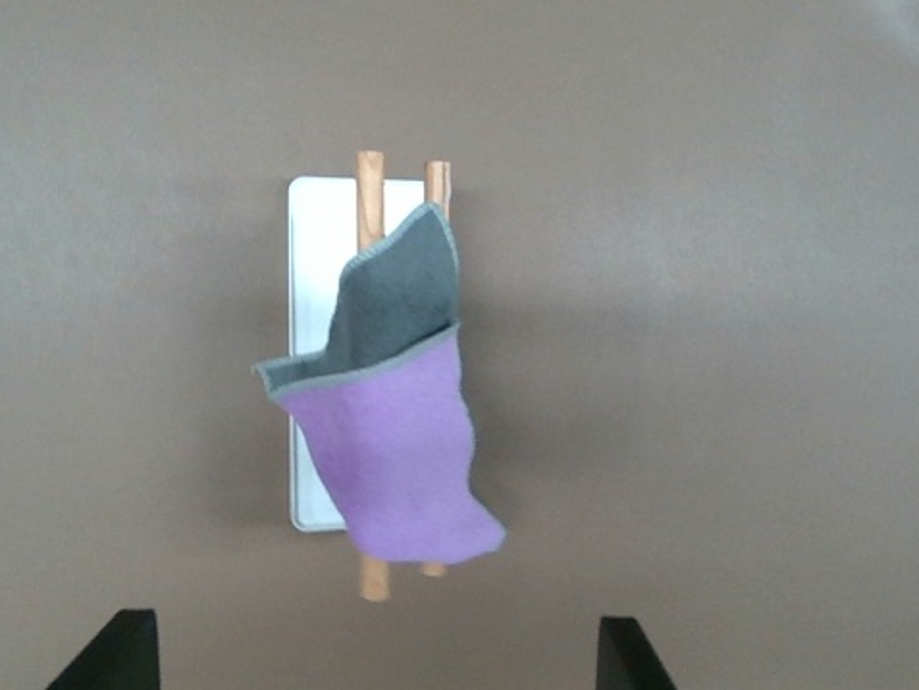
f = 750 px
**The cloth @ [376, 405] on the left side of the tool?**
yes

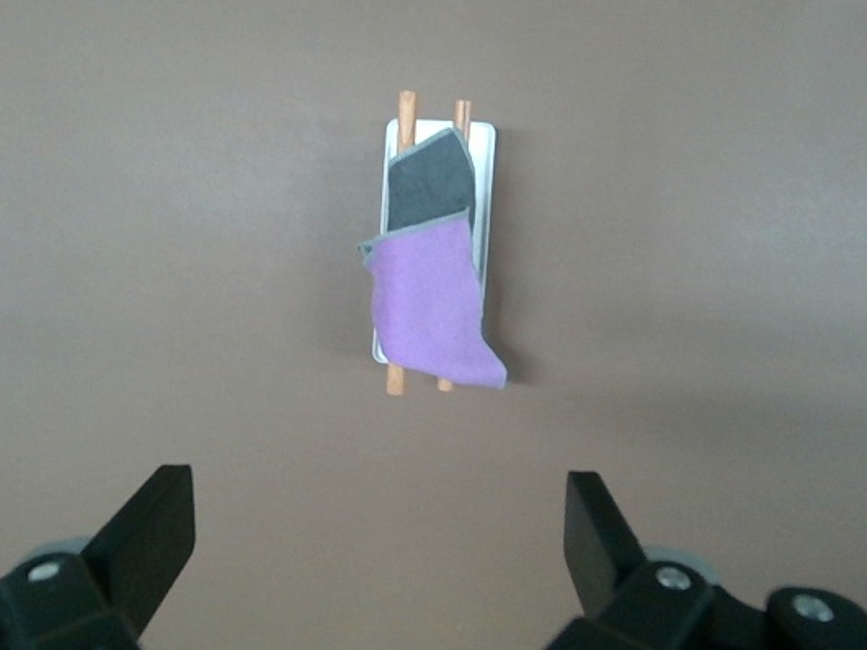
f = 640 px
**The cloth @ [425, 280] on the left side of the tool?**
no

